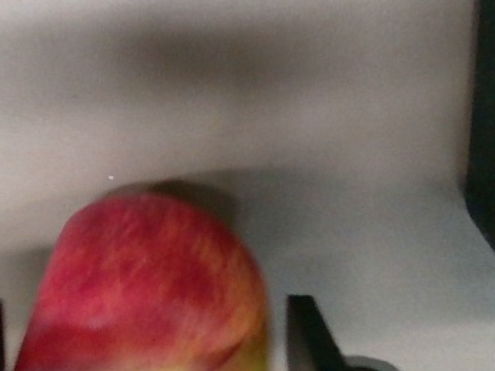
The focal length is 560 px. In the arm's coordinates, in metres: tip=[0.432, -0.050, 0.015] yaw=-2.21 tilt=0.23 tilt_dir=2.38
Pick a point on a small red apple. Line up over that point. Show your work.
Small red apple: pixel (146, 343)
Spot straight below the gripper: (147, 316)
Error right in the image ≈ 0.004 m
Error up in the image ≈ 0.022 m (measured in the arm's xy plane; from this camera angle, the point appears below the landing spot)
Image right, in the arm's axes = (cos(yaw), sin(yaw)) = (cos(-2.21), sin(-2.21)) = (-0.597, -0.803)
Image up, in the arm's axes = (-sin(yaw), cos(yaw)) = (0.803, -0.597)
Move = error right × image right + error up × image up = 0.004 × (-0.597, -0.803) + 0.022 × (0.803, -0.597) = (0.015, -0.016) m
Goal = tip + move = (0.432, -0.050) + (0.015, -0.016) = (0.447, -0.066) m
Length of the move = √(0.015² + (-0.016)²) = 0.022 m
Lined up before the move (within 0.02 m)? 0.022 ≥ 0.02, so no
